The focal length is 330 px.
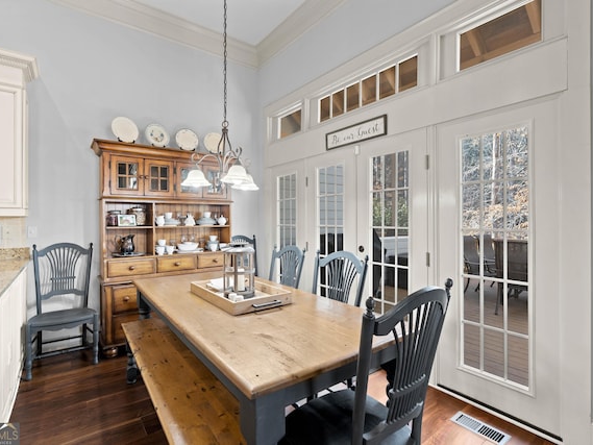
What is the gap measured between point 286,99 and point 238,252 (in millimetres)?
2879

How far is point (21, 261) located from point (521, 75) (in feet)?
14.0

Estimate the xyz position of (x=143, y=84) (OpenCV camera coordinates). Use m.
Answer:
(-1.84, -1.65, 3.85)

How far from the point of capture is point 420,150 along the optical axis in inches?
108

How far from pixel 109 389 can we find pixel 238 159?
210 cm

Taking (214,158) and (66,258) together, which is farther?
(214,158)

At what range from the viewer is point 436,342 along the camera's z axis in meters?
1.40

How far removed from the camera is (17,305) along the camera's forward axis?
2.51m

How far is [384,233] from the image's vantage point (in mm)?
3088

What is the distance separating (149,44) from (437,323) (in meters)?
4.32

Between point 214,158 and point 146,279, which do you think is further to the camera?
point 214,158

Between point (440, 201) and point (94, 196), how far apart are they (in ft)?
11.5

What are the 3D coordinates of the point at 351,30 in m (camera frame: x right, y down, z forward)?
(0.56, -1.96, 3.36)

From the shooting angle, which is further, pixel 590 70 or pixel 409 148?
pixel 409 148

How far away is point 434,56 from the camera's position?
2.64 meters

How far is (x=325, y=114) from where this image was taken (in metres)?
3.79

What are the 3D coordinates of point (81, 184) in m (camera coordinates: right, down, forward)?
(-2.33, -0.41, 3.47)

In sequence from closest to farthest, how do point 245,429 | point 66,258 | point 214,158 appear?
point 245,429, point 66,258, point 214,158

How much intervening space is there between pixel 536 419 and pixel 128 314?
11.5ft

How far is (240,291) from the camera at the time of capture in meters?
2.10

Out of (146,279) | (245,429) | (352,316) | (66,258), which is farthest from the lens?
(66,258)

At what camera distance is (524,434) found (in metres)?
2.11

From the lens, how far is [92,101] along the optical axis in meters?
3.52
